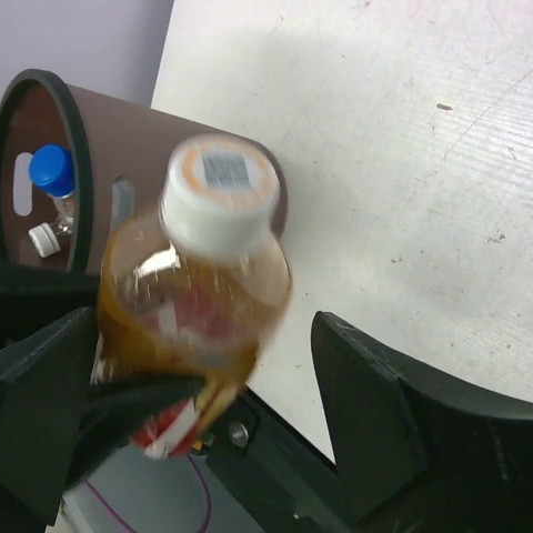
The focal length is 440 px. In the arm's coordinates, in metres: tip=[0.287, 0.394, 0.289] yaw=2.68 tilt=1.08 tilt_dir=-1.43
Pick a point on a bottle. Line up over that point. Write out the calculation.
Bottle: at (197, 282)
Going straight down, the gripper lands at: (203, 319)
Error right in the picture: about 0.004 m
Error up in the picture: about 0.013 m
Picture right, in the arm's axes = (cos(yaw), sin(yaw)) = (cos(2.68), sin(2.68)) = (-0.895, 0.445)
Picture up, in the arm's axes = (-sin(yaw), cos(yaw)) = (-0.445, -0.895)
Move = error right * picture right + error up * picture up = 0.004 * (-0.895, 0.445) + 0.013 * (-0.445, -0.895) = (-0.009, -0.010) m
New position = tip + move = (0.287, 0.394) + (-0.009, -0.010) = (0.278, 0.384) m
Distance to move = sqrt((-0.009)^2 + (-0.010)^2) = 0.013 m
Lined up before moving (within 0.02 m)? 0.013 < 0.02, so yes
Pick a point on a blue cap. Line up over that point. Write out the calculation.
Blue cap: at (51, 172)
Going straight down, the gripper lands at: (203, 319)
Error right in the picture: about -0.168 m
Error up in the picture: about 0.071 m
Picture right, in the arm's axes = (cos(yaw), sin(yaw)) = (cos(2.68), sin(2.68)) = (-0.895, 0.445)
Picture up, in the arm's axes = (-sin(yaw), cos(yaw)) = (-0.445, -0.895)
Move = error right * picture right + error up * picture up = -0.168 * (-0.895, 0.445) + 0.071 * (-0.445, -0.895) = (0.119, -0.138) m
New position = tip + move = (0.287, 0.394) + (0.119, -0.138) = (0.406, 0.256) m
Distance to move = sqrt(0.119^2 + (-0.138)^2) = 0.182 m
Lined up before moving (within 0.02 m)? 0.182 >= 0.02, so no
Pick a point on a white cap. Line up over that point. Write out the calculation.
White cap: at (43, 239)
Going straight down, the gripper lands at: (203, 319)
Error right in the picture: about -0.311 m
Error up in the picture: about 0.028 m
Picture right, in the arm's axes = (cos(yaw), sin(yaw)) = (cos(2.68), sin(2.68)) = (-0.895, 0.445)
Picture up, in the arm's axes = (-sin(yaw), cos(yaw)) = (-0.445, -0.895)
Move = error right * picture right + error up * picture up = -0.311 * (-0.895, 0.445) + 0.028 * (-0.445, -0.895) = (0.266, -0.163) m
New position = tip + move = (0.287, 0.394) + (0.266, -0.163) = (0.553, 0.231) m
Distance to move = sqrt(0.266^2 + (-0.163)^2) = 0.312 m
Lined up before moving (within 0.02 m)? 0.312 >= 0.02, so no
